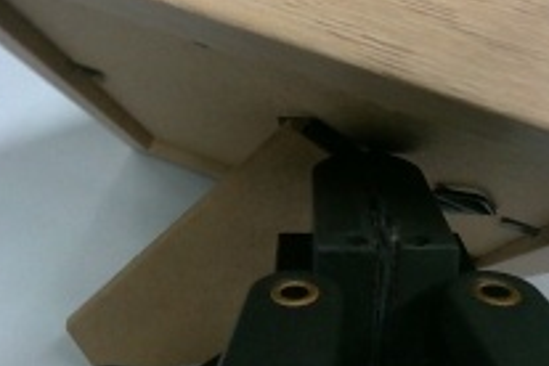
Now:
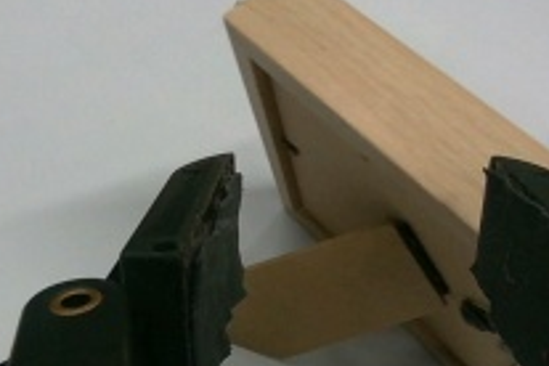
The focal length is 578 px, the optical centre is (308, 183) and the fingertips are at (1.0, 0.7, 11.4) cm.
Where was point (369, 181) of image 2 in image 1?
[228, 76]
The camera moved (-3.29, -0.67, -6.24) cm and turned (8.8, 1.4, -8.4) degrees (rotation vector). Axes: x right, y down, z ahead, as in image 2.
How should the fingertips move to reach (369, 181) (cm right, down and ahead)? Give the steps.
Same point in image 1: (228, 76)
Lens distortion: small
With the camera's turn undone = (228, 76) rotated by (-8.8, -1.4, 8.4) degrees = (225, 154)
Disparity in x = 225 − 369 = -144 px
Pixels from centre = 225 − 308 = -83 px
Depth = (focal length × move right − pixels from centre × move ahead) / disparity = (578 × (-3.29) − (-83) × (-6.24)) / (-144) = (-1901.62 − 517.92) / (-144) = -2419.54 / (-144) = 16.8 cm
Right of the camera = (x − centre x) × depth / focal length = (369 − 308) × 16.8 / 578 = 1.8 cm
Down from the camera = (y − centre y) × depth / focal length = (181 − 183) × 16.8 / 578 = -0.1 cm
Offset = (right, down, depth) − fingertips = (1.8, -0.1, 16.8) − (1.0, 0.7, 11.4) = (0.8, -0.8, 5.4) cm
Between the fingers? no
